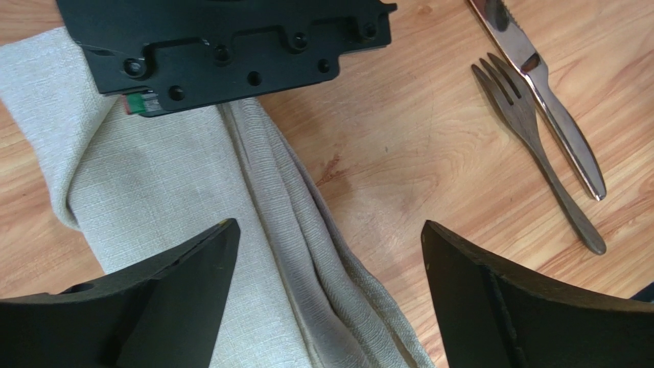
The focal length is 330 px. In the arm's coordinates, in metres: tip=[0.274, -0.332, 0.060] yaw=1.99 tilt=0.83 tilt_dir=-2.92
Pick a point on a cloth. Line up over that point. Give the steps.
Cloth: pixel (150, 178)
Spot straight below the gripper: (315, 215)
Error right in the image ≈ -0.089 m
Error up in the image ≈ 0.021 m
Image right, in the arm's axes = (cos(yaw), sin(yaw)) = (cos(1.99), sin(1.99)) = (-0.407, 0.913)
Image up, in the arm's axes = (-sin(yaw), cos(yaw)) = (-0.913, -0.407)
Move = error right × image right + error up × image up = -0.089 × (-0.407, 0.913) + 0.021 × (-0.913, -0.407) = (0.017, -0.090) m
Target = tip + move = (0.274, -0.332) + (0.017, -0.090) = (0.291, -0.422) m
Distance to move = √(0.017² + (-0.090)²) = 0.092 m
Lined up to begin with (within 0.02 m)? 0.092 ≥ 0.02, so no
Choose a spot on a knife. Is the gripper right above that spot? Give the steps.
Knife: pixel (521, 54)
Spot straight below the gripper: (315, 215)
Error right in the image ≈ 0.131 m
Error up in the image ≈ 0.099 m
Image right, in the arm's axes = (cos(yaw), sin(yaw)) = (cos(1.99), sin(1.99)) = (-0.407, 0.913)
Image up, in the arm's axes = (-sin(yaw), cos(yaw)) = (-0.913, -0.407)
Move = error right × image right + error up × image up = 0.131 × (-0.407, 0.913) + 0.099 × (-0.913, -0.407) = (-0.144, 0.079) m
Target = tip + move = (0.274, -0.332) + (-0.144, 0.079) = (0.130, -0.253) m
Distance to move = √((-0.144)² + 0.079²) = 0.164 m
Lined up (within 0.02 m)? 0.164 ≥ 0.02, so no
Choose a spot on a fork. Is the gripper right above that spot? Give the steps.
Fork: pixel (505, 86)
Spot straight below the gripper: (315, 215)
Error right in the image ≈ 0.118 m
Error up in the image ≈ 0.079 m
Image right, in the arm's axes = (cos(yaw), sin(yaw)) = (cos(1.99), sin(1.99)) = (-0.407, 0.913)
Image up, in the arm's axes = (-sin(yaw), cos(yaw)) = (-0.913, -0.407)
Move = error right × image right + error up × image up = 0.118 × (-0.407, 0.913) + 0.079 × (-0.913, -0.407) = (-0.120, 0.076) m
Target = tip + move = (0.274, -0.332) + (-0.120, 0.076) = (0.154, -0.256) m
Distance to move = √((-0.120)² + 0.076²) = 0.142 m
Lined up (within 0.02 m)? 0.142 ≥ 0.02, so no
